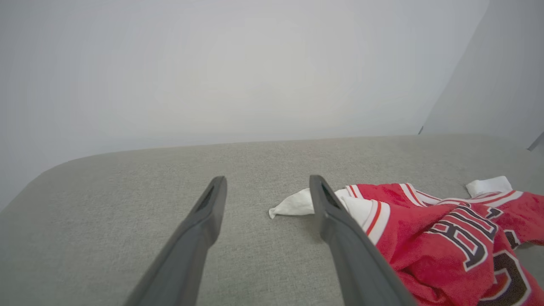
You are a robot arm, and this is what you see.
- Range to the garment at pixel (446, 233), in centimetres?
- 18.5cm
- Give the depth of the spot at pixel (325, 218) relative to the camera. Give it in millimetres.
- 79mm
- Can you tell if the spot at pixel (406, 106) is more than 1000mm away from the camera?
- no
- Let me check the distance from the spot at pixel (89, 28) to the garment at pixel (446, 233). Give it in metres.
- 0.573m
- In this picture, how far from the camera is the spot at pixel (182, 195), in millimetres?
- 273mm
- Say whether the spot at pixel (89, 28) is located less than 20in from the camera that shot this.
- yes
